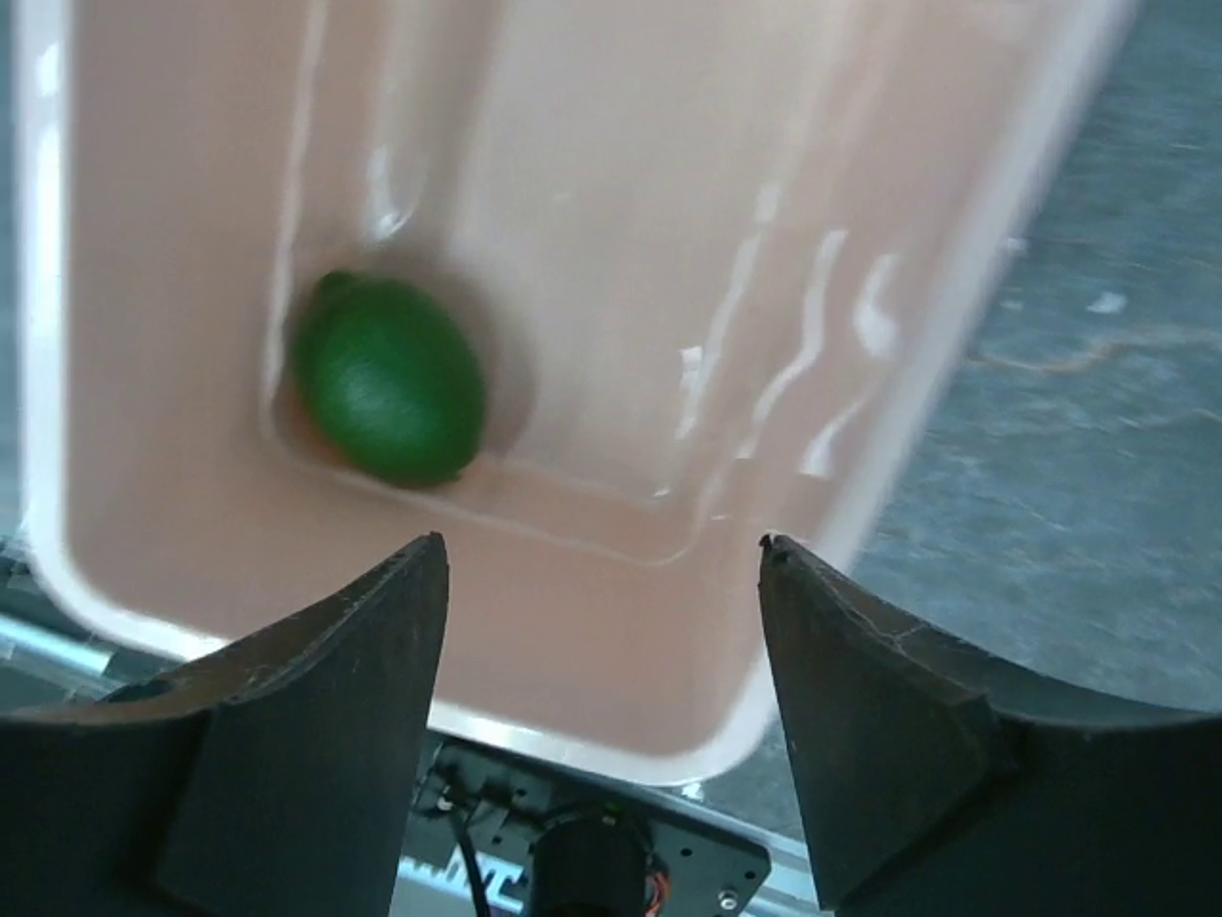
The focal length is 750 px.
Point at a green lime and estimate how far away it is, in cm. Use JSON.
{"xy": [384, 363], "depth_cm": 27.2}
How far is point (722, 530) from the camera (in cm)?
35.2
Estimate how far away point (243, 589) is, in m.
0.236
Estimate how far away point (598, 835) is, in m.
0.385
